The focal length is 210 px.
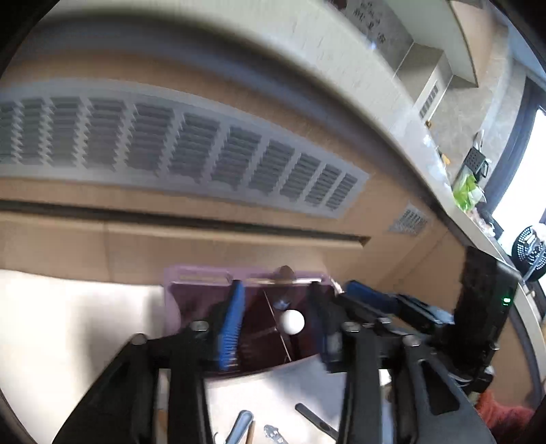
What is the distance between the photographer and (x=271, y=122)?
160mm

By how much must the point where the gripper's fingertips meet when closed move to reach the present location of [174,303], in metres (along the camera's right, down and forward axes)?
(-0.074, 0.019, 0.008)

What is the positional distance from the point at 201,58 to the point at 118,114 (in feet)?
0.228

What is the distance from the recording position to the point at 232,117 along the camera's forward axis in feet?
0.473

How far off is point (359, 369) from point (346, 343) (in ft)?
0.062

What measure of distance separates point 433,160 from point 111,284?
516 mm

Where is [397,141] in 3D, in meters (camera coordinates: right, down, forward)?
(0.145, -0.105, 0.200)

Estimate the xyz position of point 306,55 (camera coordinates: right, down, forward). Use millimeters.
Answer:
(22, -120, 105)

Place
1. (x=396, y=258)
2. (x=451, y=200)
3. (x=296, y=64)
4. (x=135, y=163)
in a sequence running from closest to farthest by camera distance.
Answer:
(x=296, y=64), (x=135, y=163), (x=451, y=200), (x=396, y=258)

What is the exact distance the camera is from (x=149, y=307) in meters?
0.214

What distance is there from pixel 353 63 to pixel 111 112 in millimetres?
185

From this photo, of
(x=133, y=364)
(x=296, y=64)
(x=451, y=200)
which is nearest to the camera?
(x=133, y=364)

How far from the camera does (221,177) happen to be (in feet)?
0.588

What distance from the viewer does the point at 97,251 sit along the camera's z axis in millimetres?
167

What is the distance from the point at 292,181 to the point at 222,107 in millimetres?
109

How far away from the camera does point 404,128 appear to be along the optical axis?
0.188 m

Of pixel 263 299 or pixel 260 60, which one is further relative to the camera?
pixel 263 299

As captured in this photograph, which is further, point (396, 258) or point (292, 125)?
point (396, 258)

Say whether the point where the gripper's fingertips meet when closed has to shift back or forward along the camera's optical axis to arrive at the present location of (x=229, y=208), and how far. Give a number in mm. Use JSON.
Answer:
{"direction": "forward", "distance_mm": 78}

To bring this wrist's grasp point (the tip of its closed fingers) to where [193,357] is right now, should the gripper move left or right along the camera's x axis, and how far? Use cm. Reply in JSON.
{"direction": "left", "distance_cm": 2.8}

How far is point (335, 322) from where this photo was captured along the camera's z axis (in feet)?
0.271

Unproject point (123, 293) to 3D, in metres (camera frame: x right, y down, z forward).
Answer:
(-0.188, 0.078, 0.204)

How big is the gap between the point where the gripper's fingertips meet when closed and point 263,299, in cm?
7.9

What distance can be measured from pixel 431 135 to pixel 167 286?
118.7 cm

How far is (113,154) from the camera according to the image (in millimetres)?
118

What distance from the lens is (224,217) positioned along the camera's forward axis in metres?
0.214
